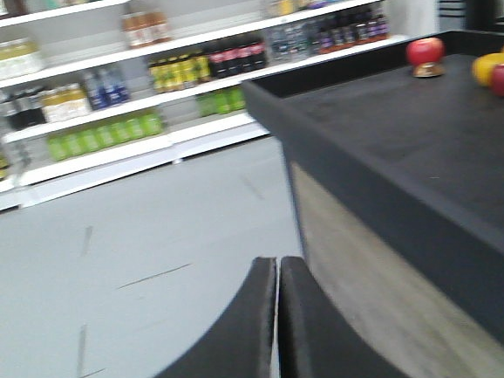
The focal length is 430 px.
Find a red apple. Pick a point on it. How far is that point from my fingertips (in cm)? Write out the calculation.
Where the fingertips would meet: at (277, 289), depth ≈ 12.0 cm
Red apple: at (427, 50), depth ≈ 121.6 cm
Forward = object depth - fingertip depth = 121.6 - 12.0 = 109.6 cm
Right of the fingertips ≈ 42.4 cm
Down from the fingertips ≈ -40.0 cm
Straight-line distance = sqrt(forward^2 + right^2 + down^2) = sqrt(109.6^2 + 42.4^2 + (-40.0)^2) = 124.1 cm
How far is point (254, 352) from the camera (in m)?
0.07
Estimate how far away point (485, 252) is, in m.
0.43
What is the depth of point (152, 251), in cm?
195.1
